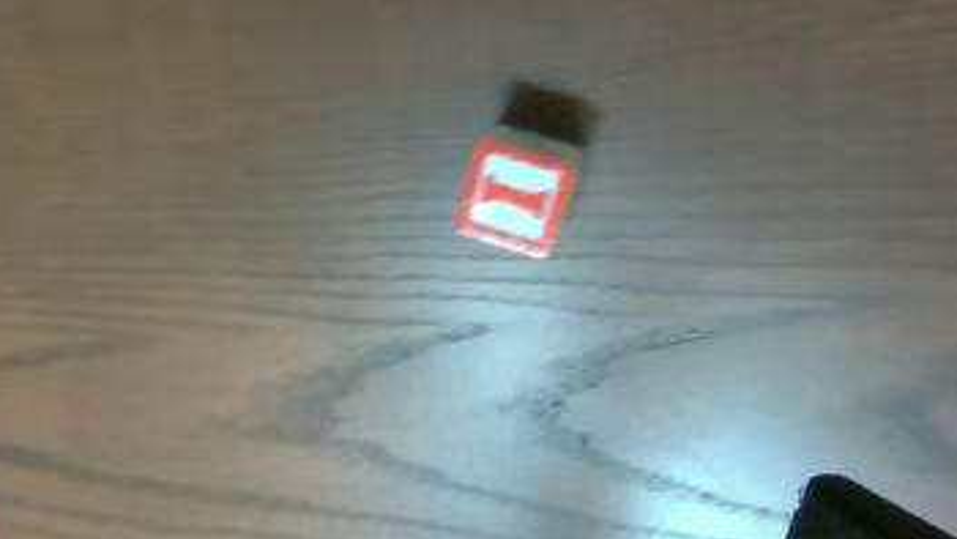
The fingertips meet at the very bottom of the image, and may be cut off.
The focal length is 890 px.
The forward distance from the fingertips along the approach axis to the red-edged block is 0.17m.
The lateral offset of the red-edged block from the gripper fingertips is 0.04m right.
